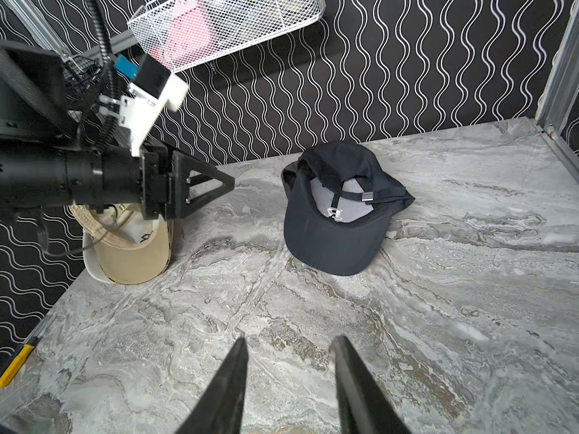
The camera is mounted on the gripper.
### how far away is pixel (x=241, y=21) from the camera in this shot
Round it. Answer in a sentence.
It's about 19 inches away.

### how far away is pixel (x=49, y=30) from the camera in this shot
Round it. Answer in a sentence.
It's about 27 inches away.

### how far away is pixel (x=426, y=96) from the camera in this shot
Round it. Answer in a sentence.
It's about 23 inches away.

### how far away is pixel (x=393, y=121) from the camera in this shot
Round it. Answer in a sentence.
It's about 25 inches away.

